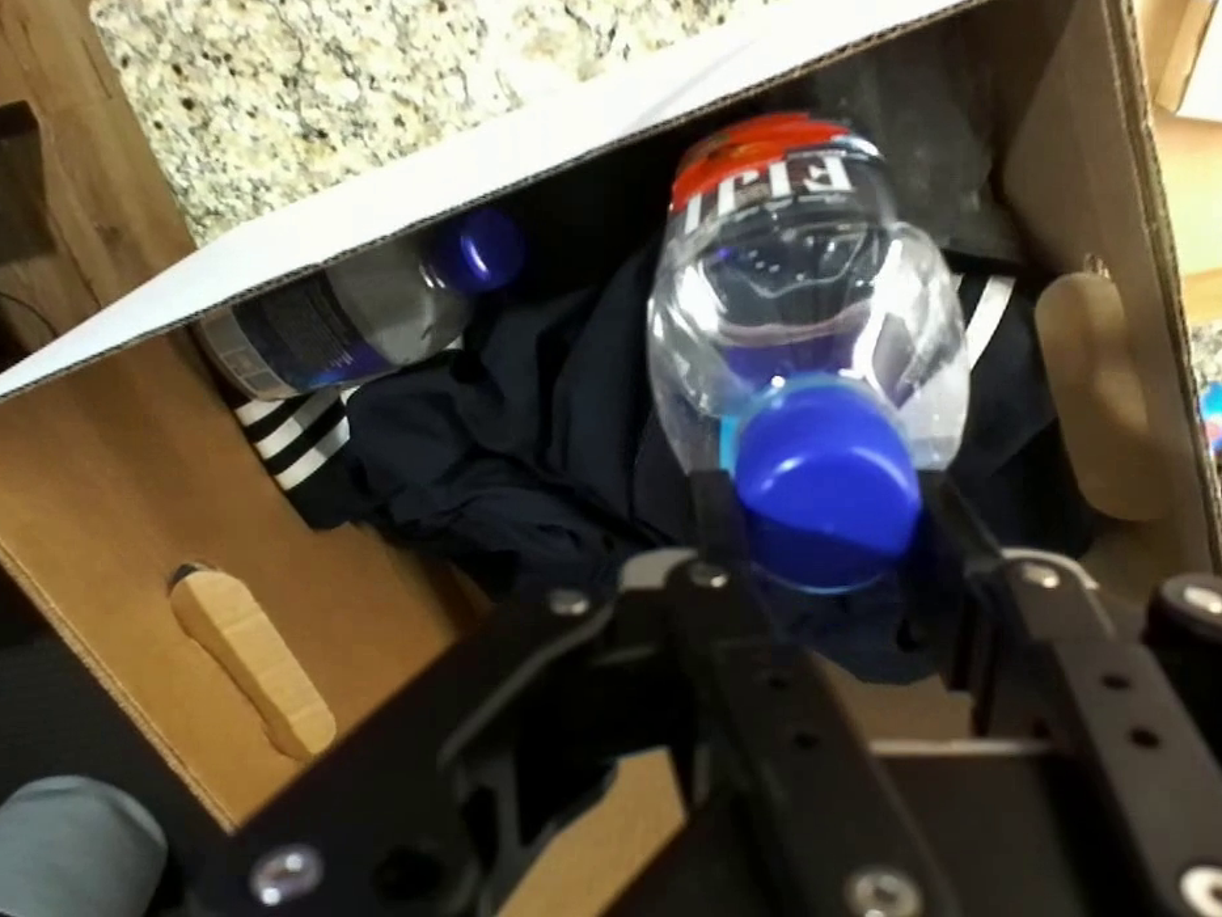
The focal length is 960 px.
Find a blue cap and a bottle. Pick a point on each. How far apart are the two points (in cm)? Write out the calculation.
Blue cap: pixel (823, 463), depth ≈ 14.5 cm
Bottle: pixel (368, 312), depth ≈ 37.0 cm
Difference across the image ≈ 14.6 cm
Depth difference = 37.0 - 14.5 = 22.5 cm
Straight-line distance = √(difference across the image² + depth difference²) = √(14.6² + 22.5²) = 26.8 cm
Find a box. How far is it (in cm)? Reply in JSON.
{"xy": [89, 460], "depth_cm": 37.9}
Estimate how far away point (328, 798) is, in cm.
8.7
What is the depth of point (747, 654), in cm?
10.3
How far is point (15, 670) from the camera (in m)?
1.894
